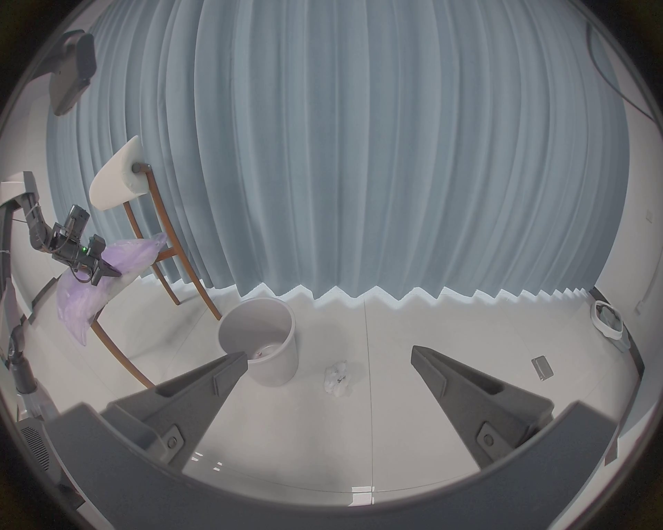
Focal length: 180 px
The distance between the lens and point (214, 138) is 0.487 meters.
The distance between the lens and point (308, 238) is 0.692 meters.
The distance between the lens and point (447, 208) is 0.587 meters.
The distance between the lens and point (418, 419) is 0.382 meters.
